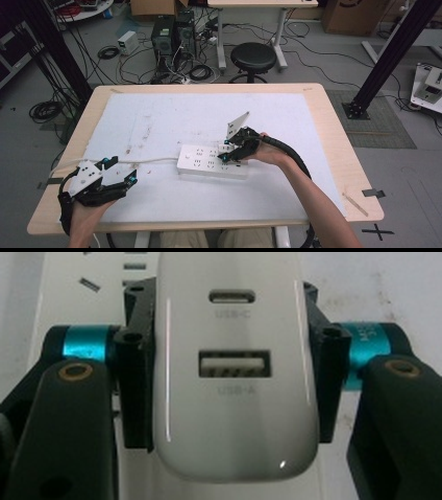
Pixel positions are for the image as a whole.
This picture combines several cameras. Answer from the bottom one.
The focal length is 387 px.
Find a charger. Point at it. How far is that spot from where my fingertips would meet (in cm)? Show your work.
Where the fingertips would meet: pixel (216, 353), depth ≈ 11.2 cm
Charger: pixel (236, 355), depth ≈ 8.7 cm
Ahead = object depth - fingertip depth = 8.7 - 11.2 = -2.5 cm
Right of the fingertips ≈ 0.3 cm
Down from the fingertips ≈ -0.1 cm
Total distance = sqrt(ahead^2 + right^2 + down^2) = sqrt((-2.5)^2 + 0.3^2 + (-0.1)^2) = 2.5 cm
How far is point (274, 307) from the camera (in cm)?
9.0
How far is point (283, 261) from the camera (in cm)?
9.4
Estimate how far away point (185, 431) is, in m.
0.083
